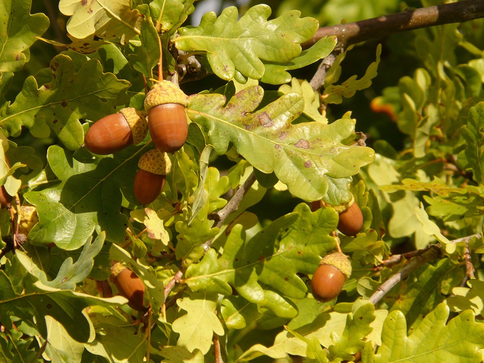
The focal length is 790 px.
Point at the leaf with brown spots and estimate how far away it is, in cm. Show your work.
Pixel: (280, 139)
Edges: (188, 101), (358, 169)
Apparent size = sqrt((358 - 188)^2 + (169 - 101)^2) = 183 px
Physical size ≈ 8.4 cm
Depth = focal length * physical size / apparent size = 790 * 8.4 / 183 = 36.3 cm
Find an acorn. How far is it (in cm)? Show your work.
Pixel: (166, 116)
Edges: (162, 80), (171, 152)
Apparent size = sqrt((171 - 162)^2 + (152 - 80)^2) = 73 px
Physical size ≈ 3.1 cm
Depth = focal length * physical size / apparent size = 790 * 3.1 / 73 = 33.5 cm
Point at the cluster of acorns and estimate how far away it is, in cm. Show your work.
Pixel: (136, 130)
Edges: (134, 194), (173, 84)
Apparent size = sqrt((173 - 134)^2 + (194 - 84)^2) = 117 px
Physical size ≈ 5.2 cm
Depth = focal length * physical size / apparent size = 790 * 5.2 / 117 = 35.1 cm
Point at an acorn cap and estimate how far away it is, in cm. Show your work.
Pixel: (164, 95)
Edges: (144, 98), (183, 93)
Apparent size = sqrt((183 - 144)^2 + (98 - 93)^2) = 39 px
Physical size ≈ 1.7 cm
Depth = focal length * physical size / apparent size = 790 * 1.7 / 39 = 34.4 cm
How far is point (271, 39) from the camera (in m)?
0.379
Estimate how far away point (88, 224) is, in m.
0.377
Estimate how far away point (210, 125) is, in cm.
36.4
